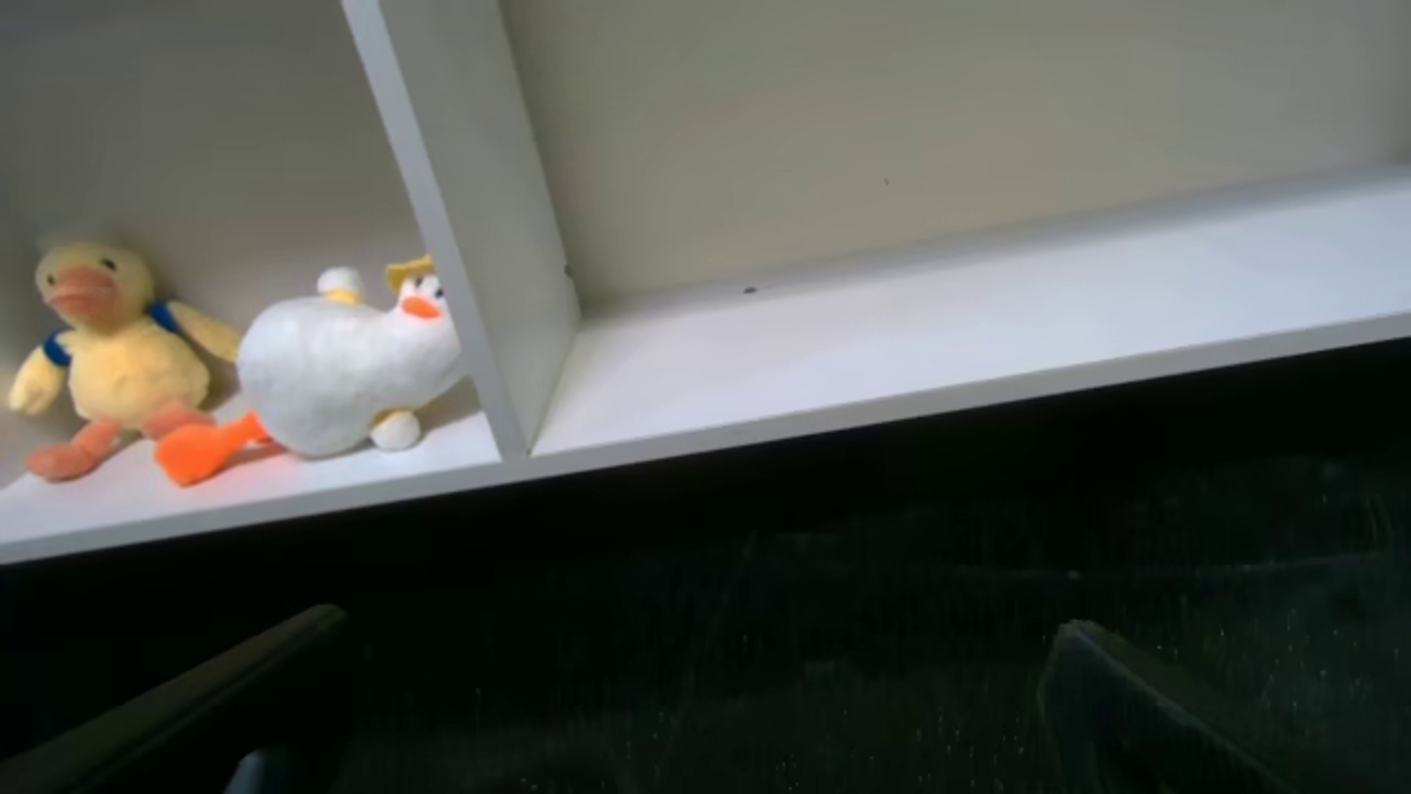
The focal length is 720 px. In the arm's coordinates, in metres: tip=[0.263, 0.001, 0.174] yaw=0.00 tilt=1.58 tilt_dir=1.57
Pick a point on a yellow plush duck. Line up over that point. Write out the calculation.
Yellow plush duck: at (100, 342)
Spot straight below the gripper: below the image
Gap right in the image ≈ -0.344 m
Gap up in the image ≈ 0.283 m
Image right, in the arm's axes = (cos(yaw), sin(yaw)) = (cos(0.00), sin(0.00)) = (1.000, 0.000)
Image up, in the arm's axes = (-sin(yaw), cos(yaw)) = (0.000, 1.000)
Move = gap right × image right + gap up × image up = -0.344 × (1.000, 0.000) + 0.283 × (0.000, 1.000) = (-0.344, 0.283) m
Goal = tip + move = (0.263, 0.001) + (-0.344, 0.283) = (-0.081, 0.284) m
Distance to move = √((-0.344)² + 0.283²) = 0.445 m
Already lined up (within 0.02 m)? 0.445 ≥ 0.02, so no
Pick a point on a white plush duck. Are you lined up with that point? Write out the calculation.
White plush duck: at (331, 378)
Spot straight below the gripper: below the image
Gap right in the image ≈ -0.178 m
Gap up in the image ≈ 0.211 m
Image right, in the arm's axes = (cos(yaw), sin(yaw)) = (cos(0.00), sin(0.00)) = (1.000, 0.000)
Image up, in the arm's axes = (-sin(yaw), cos(yaw)) = (0.000, 1.000)
Move = gap right × image right + gap up × image up = -0.178 × (1.000, 0.000) + 0.211 × (0.000, 1.000) = (-0.178, 0.211) m
Goal = tip + move = (0.263, 0.001) + (-0.178, 0.211) = (0.085, 0.212) m
Distance to move = √((-0.178)² + 0.211²) = 0.276 m
Lined up (within 0.02 m)? 0.276 ≥ 0.02, so no
